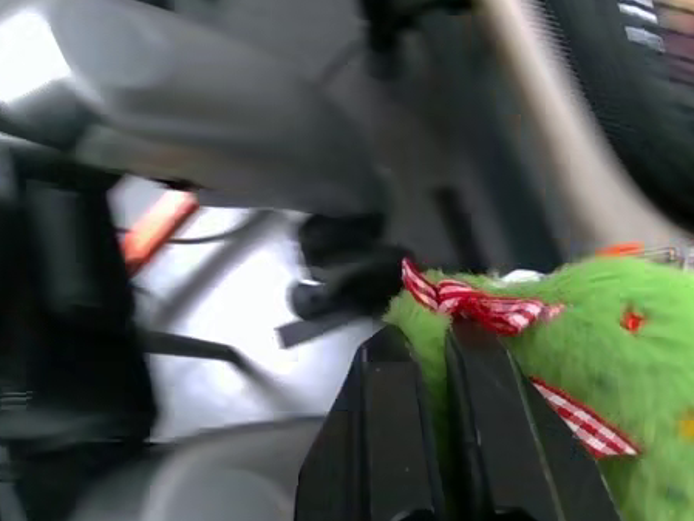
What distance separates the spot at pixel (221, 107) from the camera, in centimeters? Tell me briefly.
36.5 centimeters or so.

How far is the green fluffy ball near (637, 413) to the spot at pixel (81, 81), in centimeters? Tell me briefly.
28.2 centimeters or so.

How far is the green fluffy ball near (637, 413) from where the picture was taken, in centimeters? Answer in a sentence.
I'd estimate 8.6 centimeters.

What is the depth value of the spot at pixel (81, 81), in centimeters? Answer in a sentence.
Its depth is about 28.9 centimeters.

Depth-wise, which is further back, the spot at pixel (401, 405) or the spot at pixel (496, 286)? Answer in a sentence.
The spot at pixel (496, 286) lies farther out.

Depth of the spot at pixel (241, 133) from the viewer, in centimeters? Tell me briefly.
Close to 38.6 centimeters.

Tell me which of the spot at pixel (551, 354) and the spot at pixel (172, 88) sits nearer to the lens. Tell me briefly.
Closer: the spot at pixel (551, 354)

